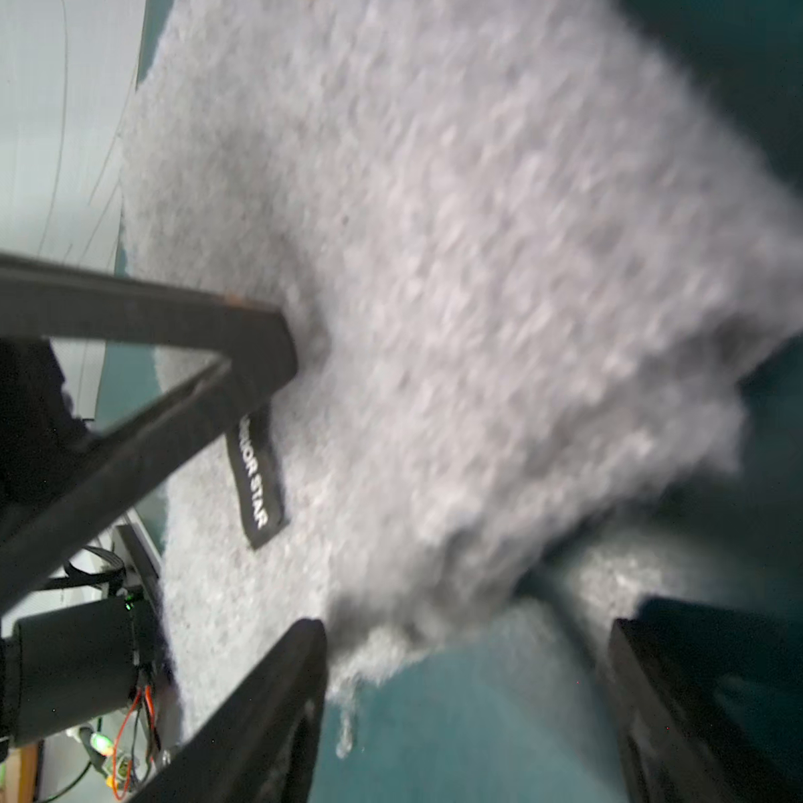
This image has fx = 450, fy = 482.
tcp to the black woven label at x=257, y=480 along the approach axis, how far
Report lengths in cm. 4.4 centimeters
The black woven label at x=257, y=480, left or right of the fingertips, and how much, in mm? left: 60 millimeters
